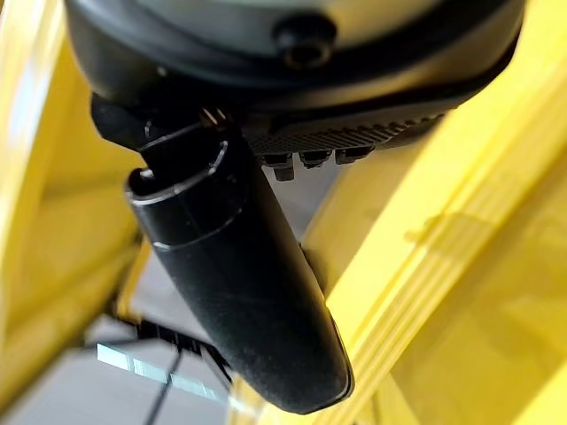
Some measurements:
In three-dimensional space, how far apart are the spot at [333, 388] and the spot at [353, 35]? Straight line: 9.4 cm.
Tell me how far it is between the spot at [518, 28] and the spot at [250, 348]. approx 9.4 cm
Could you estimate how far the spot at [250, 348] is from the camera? The depth is 7.3 cm.
